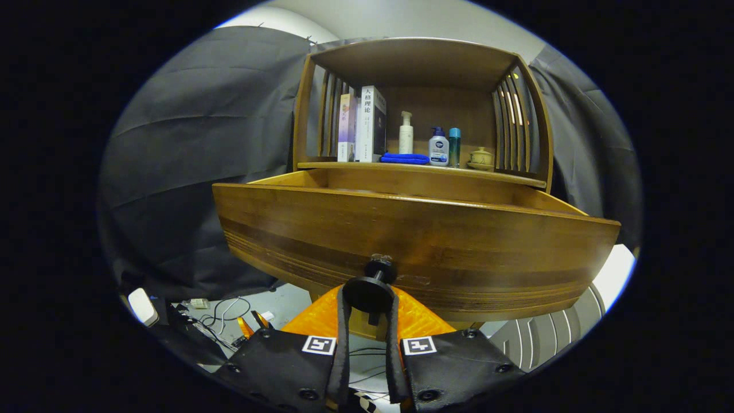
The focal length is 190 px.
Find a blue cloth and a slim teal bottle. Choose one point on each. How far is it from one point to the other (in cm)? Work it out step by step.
Blue cloth: pixel (396, 158), depth ≈ 49.1 cm
Slim teal bottle: pixel (455, 132), depth ≈ 47.1 cm
Difference in the image plane ≈ 20.7 cm
Depth difference = 49.1 − 47.1 = 2.0 cm
Total distance = √(difference in the image plane² + depth difference²) = √(20.7² + 2.0²) = 20.8 cm
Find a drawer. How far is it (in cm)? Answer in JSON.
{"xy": [465, 274], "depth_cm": 14.8}
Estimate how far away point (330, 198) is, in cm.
15.3
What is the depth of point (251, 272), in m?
0.86
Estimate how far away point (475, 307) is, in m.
0.15
